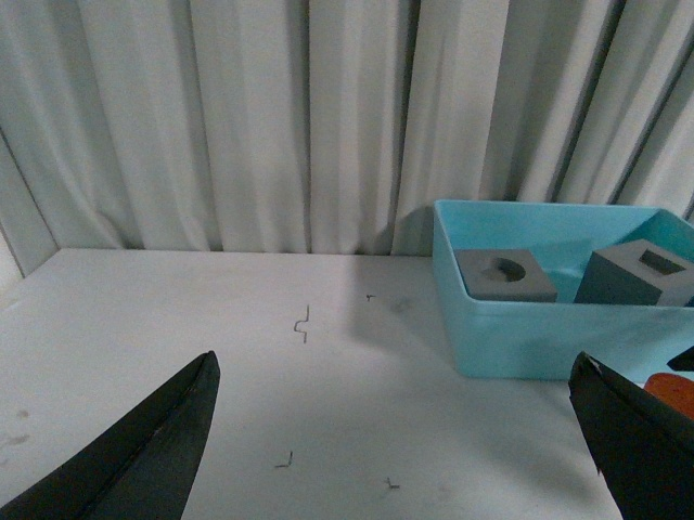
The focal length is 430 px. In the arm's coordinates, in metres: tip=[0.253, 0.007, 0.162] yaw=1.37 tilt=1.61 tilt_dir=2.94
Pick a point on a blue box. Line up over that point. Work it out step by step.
Blue box: at (526, 340)
Where the gripper would land: below the image
Offset right in the image ≈ 0.168 m
Offset up in the image ≈ 0.247 m
Image right, in the arm's axes = (cos(yaw), sin(yaw)) = (cos(1.37), sin(1.37)) = (0.199, 0.980)
Image up, in the arm's axes = (-sin(yaw), cos(yaw)) = (-0.980, 0.199)
Move = offset right × image right + offset up × image up = 0.168 × (0.199, 0.980) + 0.247 × (-0.980, 0.199) = (-0.209, 0.214) m
Target = tip + move = (0.253, 0.007) + (-0.209, 0.214) = (0.044, 0.221) m
Distance to move = √((-0.209)² + 0.214²) = 0.299 m
Lined up to begin with (within 0.02 m)? 0.299 ≥ 0.02, so no
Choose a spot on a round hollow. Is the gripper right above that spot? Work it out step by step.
Round hollow: at (502, 270)
Where the gripper would land: below the image
Offset right in the image ≈ 0.177 m
Offset up in the image ≈ 0.353 m
Image right, in the arm's axes = (cos(yaw), sin(yaw)) = (cos(1.37), sin(1.37)) = (0.199, 0.980)
Image up, in the arm's axes = (-sin(yaw), cos(yaw)) = (-0.980, 0.199)
Move = offset right × image right + offset up × image up = 0.177 × (0.199, 0.980) + 0.353 × (-0.980, 0.199) = (-0.311, 0.244) m
Target = tip + move = (0.253, 0.007) + (-0.311, 0.244) = (-0.058, 0.251) m
Distance to move = √((-0.311)² + 0.244²) = 0.395 m
Lined up (within 0.02 m)? 0.395 ≥ 0.02, so no
